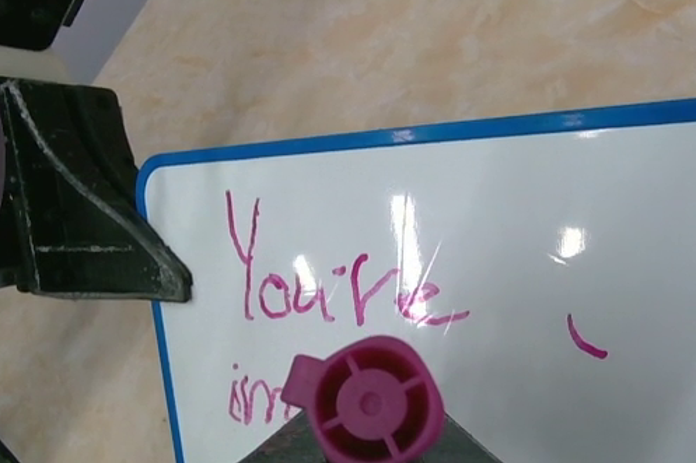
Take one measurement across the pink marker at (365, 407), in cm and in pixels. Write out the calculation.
Physical size ≈ 1.7 cm
Endpoints: (310, 421), (437, 389)
Apparent size = √((437 − 310)² + (421 − 389)²) = 131 px
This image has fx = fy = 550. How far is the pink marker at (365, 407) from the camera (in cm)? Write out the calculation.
Distance from the camera = focal length × physical size / apparent size = 550 × 1.7 / 131 = 7.1 cm
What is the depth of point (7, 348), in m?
0.488
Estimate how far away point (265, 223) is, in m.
0.217
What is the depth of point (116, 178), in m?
0.261
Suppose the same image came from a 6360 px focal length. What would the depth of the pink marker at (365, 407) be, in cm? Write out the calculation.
Distance from the camera = focal length × physical size / apparent size = 6360 × 1.7 / 131 = 82.5 cm
